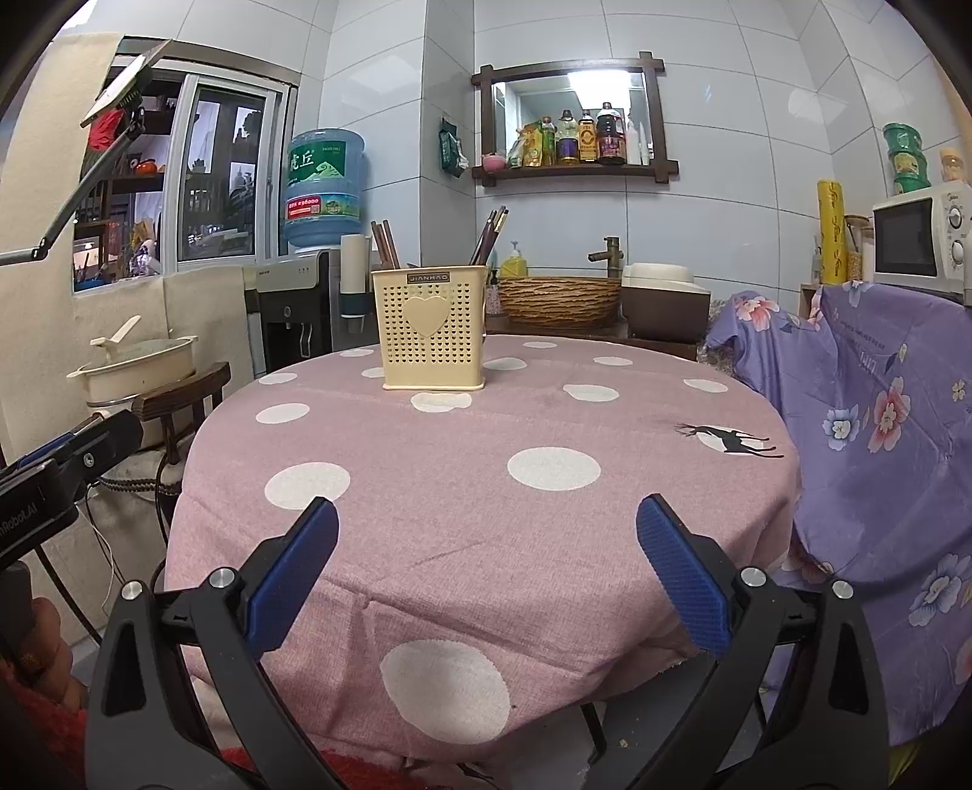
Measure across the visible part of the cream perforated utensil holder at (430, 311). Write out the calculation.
Physical span: about 13.1 cm
Edges: (379, 328), (482, 328)
Span in the image = 482 - 379 = 103 px
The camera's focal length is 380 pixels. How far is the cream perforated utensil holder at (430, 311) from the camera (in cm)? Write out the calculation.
Distance from the camera = focal length * physical span / span in the image = 380 * 13.1 / 103 = 48.3 cm
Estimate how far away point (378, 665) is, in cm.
14.2
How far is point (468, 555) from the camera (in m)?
0.185
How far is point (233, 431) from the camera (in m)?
0.344
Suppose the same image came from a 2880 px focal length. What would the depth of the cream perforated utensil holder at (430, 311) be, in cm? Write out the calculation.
Distance from the camera = focal length * physical span / span in the image = 2880 * 13.1 / 103 = 366.3 cm
